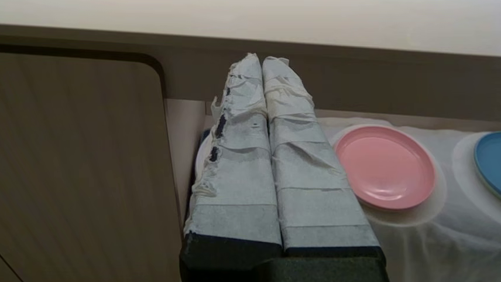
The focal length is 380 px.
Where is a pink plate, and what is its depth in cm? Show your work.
Pixel: (385, 160)
Endpoints: (370, 125), (406, 209)
Size in pixels = sqrt((406 - 370)**2 + (209 - 125)**2) = 91 px
Real size ~ 19.4 cm
Depth = focal length * real size / size in pixels = 380 * 19.4 / 91 = 81.0 cm
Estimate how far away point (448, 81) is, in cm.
42.6
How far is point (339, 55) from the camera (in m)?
0.411
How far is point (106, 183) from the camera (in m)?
0.599
